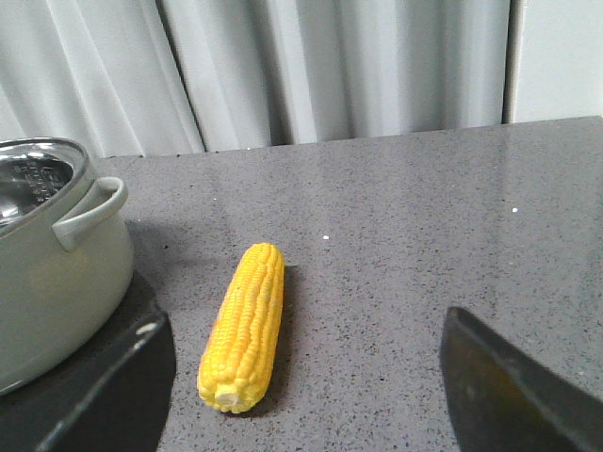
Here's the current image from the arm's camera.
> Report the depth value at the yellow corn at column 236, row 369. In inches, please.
11.7 inches
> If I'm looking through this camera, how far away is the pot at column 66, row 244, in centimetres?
34.8 centimetres
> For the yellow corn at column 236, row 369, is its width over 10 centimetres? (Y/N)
N
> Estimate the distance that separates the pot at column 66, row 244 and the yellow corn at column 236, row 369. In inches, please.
6.4 inches
